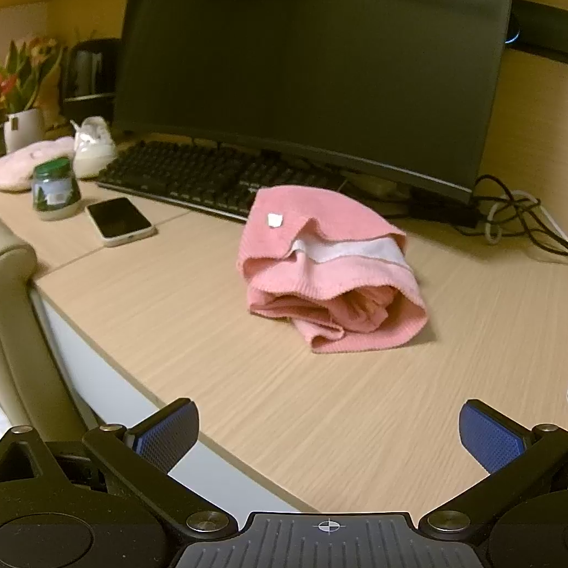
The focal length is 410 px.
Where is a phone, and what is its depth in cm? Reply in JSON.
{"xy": [117, 219], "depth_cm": 53.0}
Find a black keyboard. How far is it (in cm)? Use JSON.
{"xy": [215, 180], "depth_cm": 59.9}
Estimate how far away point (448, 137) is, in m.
0.448
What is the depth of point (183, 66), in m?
0.598
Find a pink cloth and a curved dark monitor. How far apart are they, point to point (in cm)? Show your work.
Pink cloth: pixel (321, 261), depth ~ 37.8 cm
Curved dark monitor: pixel (358, 56), depth ~ 46.2 cm
Difference across the image ~ 28.8 cm
Depth difference = 46.2 - 37.8 = 8.4 cm
Distance = sqrt(difference across the image**2 + depth difference**2) = sqrt(28.8**2 + 8.4**2) = 30.0 cm
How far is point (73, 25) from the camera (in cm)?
104.7
